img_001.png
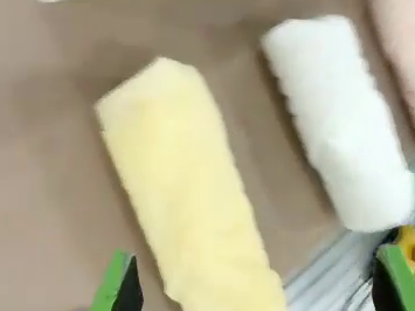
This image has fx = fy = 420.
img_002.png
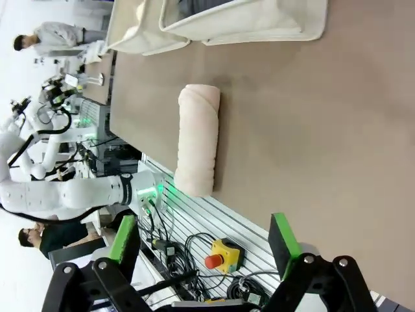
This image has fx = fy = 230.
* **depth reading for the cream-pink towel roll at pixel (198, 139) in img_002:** 429mm
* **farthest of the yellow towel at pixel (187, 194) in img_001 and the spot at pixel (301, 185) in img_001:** the spot at pixel (301, 185) in img_001
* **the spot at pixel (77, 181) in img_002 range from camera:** 764mm
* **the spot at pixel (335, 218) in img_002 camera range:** 290mm
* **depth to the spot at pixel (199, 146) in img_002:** 433mm
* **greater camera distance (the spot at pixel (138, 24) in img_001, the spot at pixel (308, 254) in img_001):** the spot at pixel (308, 254) in img_001
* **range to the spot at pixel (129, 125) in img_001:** 270mm
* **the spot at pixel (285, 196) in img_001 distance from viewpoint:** 400mm
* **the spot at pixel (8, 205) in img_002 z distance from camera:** 584mm
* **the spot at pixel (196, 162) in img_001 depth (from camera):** 279mm
